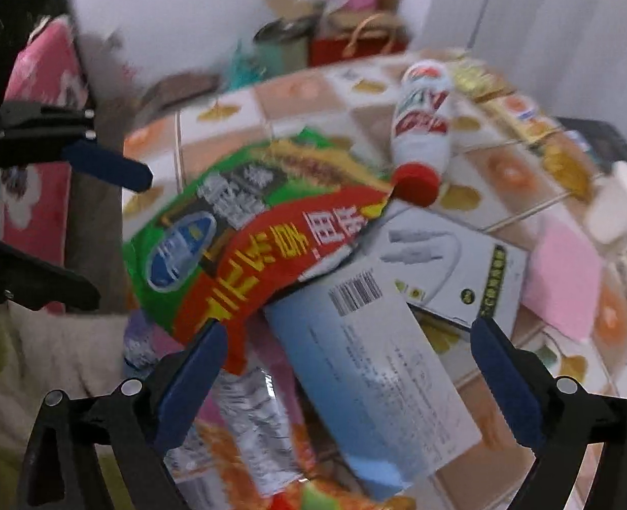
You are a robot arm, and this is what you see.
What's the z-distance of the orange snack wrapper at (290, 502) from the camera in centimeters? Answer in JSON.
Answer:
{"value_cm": 12.6}
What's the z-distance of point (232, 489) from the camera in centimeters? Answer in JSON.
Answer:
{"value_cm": 13.9}
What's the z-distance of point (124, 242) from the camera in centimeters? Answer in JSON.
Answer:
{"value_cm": 24.0}
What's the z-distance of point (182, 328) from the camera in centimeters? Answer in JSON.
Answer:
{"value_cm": 15.3}
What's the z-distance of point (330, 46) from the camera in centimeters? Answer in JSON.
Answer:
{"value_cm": 94.9}
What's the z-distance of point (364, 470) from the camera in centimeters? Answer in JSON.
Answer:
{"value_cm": 13.5}
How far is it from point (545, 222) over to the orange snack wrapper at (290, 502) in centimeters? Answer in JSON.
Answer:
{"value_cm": 33.5}
